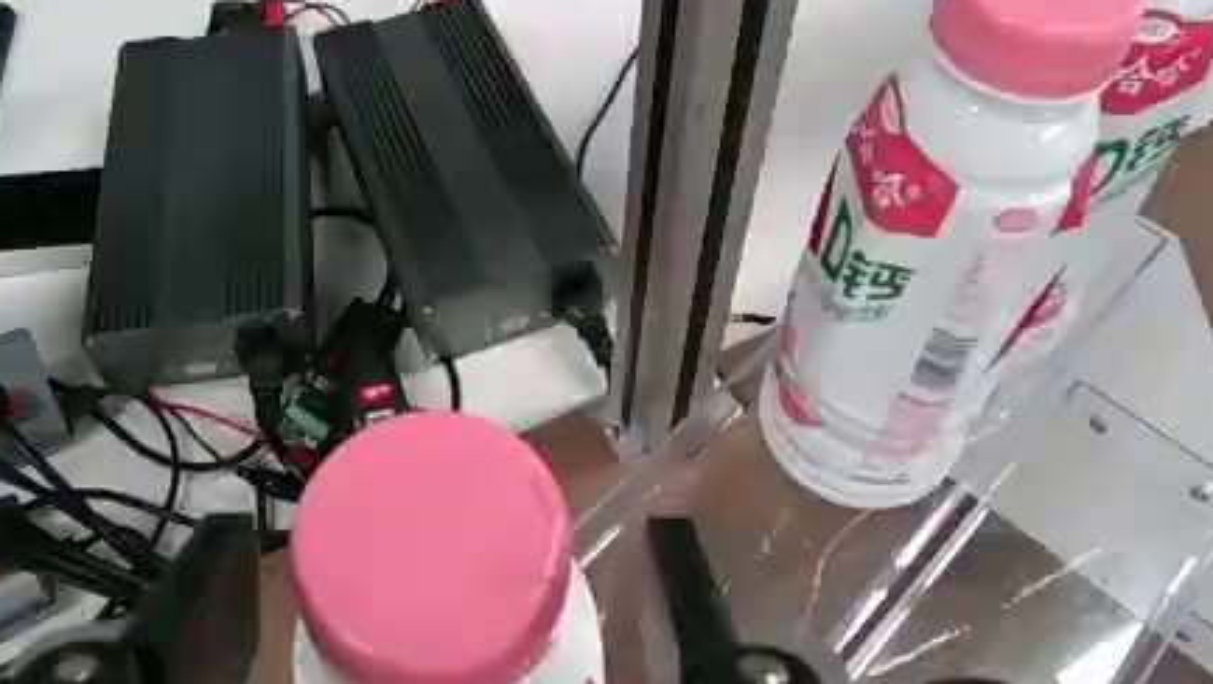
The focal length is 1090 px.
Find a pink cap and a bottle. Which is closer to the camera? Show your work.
Pink cap: pixel (435, 542), depth ≈ 15.0 cm
Bottle: pixel (951, 186), depth ≈ 24.9 cm
Compare the depths: 15.0 < 24.9
Answer: pink cap
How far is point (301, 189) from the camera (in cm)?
65.2
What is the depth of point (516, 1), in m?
0.850
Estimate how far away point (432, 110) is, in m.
0.686
